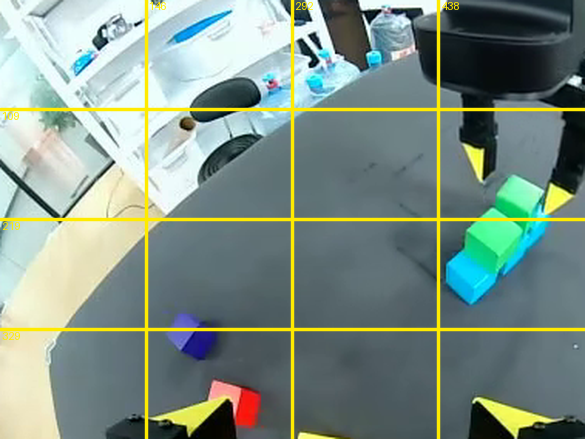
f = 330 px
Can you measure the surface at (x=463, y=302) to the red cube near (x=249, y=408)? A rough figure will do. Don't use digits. Nineteen centimetres.
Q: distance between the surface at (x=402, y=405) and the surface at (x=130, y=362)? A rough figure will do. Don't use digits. Thirty centimetres.
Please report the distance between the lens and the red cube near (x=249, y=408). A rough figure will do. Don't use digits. Twenty-two centimetres.
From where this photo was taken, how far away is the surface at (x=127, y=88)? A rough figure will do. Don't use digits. One hundred eighteen centimetres.
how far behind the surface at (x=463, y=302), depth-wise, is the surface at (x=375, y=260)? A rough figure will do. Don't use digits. Five centimetres.
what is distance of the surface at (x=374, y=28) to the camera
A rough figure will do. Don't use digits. One hundred seventy-five centimetres.
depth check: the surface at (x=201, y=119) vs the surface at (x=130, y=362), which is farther The surface at (x=201, y=119).
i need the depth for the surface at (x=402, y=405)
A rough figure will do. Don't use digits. Nineteen centimetres.
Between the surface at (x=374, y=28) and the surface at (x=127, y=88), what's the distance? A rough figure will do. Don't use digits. One hundred forty-four centimetres.
